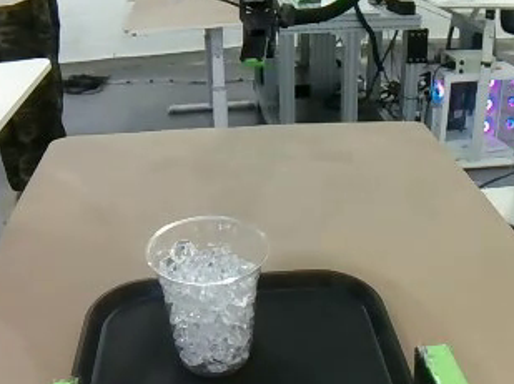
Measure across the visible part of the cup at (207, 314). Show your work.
Actual span ≈ 12.6 cm
Edge pixels: (207, 216), (207, 374)
Span in pixels = 374 - 216 = 158 px
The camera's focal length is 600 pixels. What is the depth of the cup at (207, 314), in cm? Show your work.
Depth = focal length · actual span / span in pixels = 600 · 12.6 / 158 = 47.8 cm
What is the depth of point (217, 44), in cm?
247.9
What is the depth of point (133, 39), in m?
4.167
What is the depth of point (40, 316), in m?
0.532
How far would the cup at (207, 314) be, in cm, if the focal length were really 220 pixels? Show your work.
Depth = focal length · actual span / span in pixels = 220 · 12.6 / 158 = 17.5 cm
